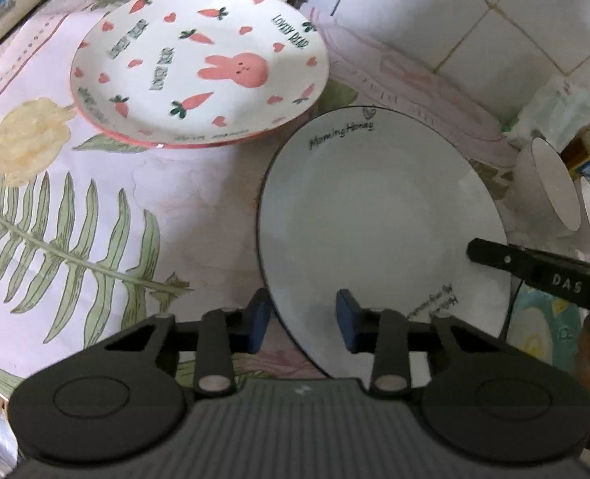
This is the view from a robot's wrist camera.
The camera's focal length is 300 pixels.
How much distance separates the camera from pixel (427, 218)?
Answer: 0.215 m.
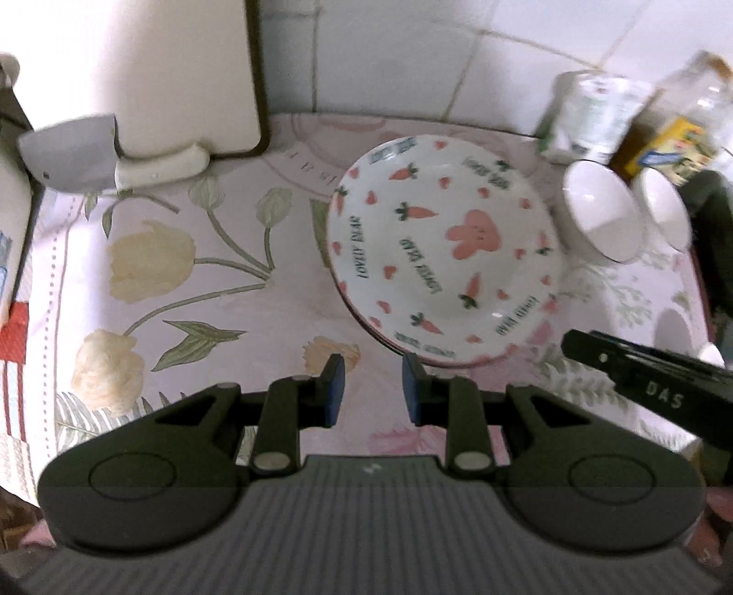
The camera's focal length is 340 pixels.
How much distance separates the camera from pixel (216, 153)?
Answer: 0.299 m.
